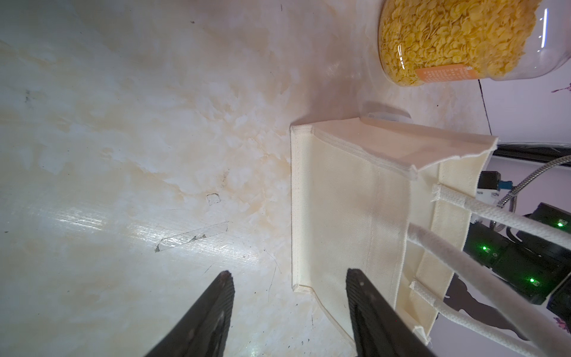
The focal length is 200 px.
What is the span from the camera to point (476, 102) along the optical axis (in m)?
0.509

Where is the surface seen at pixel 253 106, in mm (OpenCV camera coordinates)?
(-35, -64, 209)

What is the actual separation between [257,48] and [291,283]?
0.292m

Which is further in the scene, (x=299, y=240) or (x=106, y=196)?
(x=299, y=240)

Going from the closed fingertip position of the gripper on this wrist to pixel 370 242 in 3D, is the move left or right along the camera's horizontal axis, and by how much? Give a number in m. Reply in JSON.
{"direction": "right", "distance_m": 0.069}

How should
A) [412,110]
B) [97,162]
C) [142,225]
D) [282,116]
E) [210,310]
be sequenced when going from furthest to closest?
[412,110], [282,116], [142,225], [97,162], [210,310]

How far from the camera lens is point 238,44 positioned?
188mm

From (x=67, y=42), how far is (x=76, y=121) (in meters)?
0.048

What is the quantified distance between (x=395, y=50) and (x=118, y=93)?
1.023 ft

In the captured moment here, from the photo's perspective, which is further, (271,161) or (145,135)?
(271,161)

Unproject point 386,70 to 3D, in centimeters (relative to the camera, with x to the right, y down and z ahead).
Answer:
(14.7, -14.1, 29.6)

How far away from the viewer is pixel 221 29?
0.585 feet

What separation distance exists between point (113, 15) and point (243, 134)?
12.4 centimetres

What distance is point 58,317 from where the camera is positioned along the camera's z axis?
16.5cm

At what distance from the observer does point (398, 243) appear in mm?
146

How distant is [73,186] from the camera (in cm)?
15.1

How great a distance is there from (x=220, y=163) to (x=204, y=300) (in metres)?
0.144

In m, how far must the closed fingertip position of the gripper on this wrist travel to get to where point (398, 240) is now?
0.095

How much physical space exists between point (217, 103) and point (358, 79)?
0.197m

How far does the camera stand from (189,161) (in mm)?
189

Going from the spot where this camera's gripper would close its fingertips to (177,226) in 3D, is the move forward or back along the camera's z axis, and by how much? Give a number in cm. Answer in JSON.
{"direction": "forward", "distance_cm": 10.2}

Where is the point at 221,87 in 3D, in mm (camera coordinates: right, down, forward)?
(-62, -75, 189)

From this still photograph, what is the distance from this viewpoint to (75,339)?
0.175m

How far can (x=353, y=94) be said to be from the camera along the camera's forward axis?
279 millimetres

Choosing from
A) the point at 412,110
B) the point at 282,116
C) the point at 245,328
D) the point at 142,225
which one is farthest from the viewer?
the point at 412,110

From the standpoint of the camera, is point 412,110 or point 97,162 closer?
point 97,162

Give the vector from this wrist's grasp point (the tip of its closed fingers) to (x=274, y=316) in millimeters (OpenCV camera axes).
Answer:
(-19, 152, 203)
